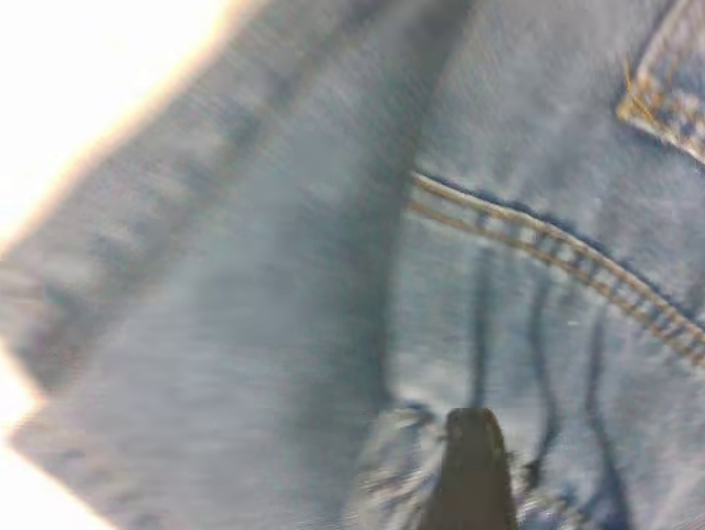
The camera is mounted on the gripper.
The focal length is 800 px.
Q: What's the distance from my viewpoint to the spot at (x=177, y=172), in millimeters? Answer in JSON.
A: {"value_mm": 242}
Q: What's the straight distance from the spot at (x=495, y=266) over to the spot at (x=463, y=274), in millimeters? Answer in JSON.
A: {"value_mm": 11}
Q: the depth at the spot at (x=98, y=379), in millimeters? Answer in JSON.
A: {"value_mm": 251}
